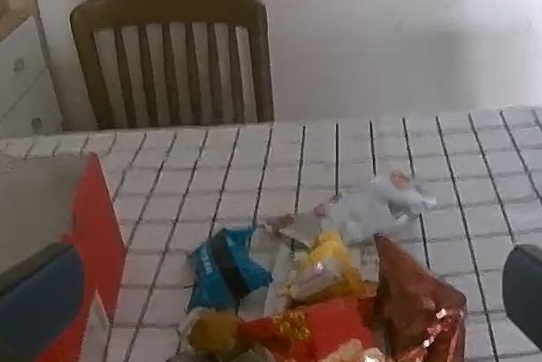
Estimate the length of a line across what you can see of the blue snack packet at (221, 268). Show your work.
True span ≈ 5.2 cm
Edges: (194, 268), (265, 268)
Span in the image = 265 - 194 = 71 px
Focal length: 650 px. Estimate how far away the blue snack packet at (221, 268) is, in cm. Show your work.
Distance from the camera = focal length * true span / span in the image = 650 * 5.2 / 71 = 47.6 cm
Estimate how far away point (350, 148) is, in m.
0.650
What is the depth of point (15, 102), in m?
1.188
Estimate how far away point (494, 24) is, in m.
1.324
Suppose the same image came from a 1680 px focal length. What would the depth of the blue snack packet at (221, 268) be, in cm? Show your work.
Distance from the camera = focal length * true span / span in the image = 1680 * 5.2 / 71 = 123.0 cm
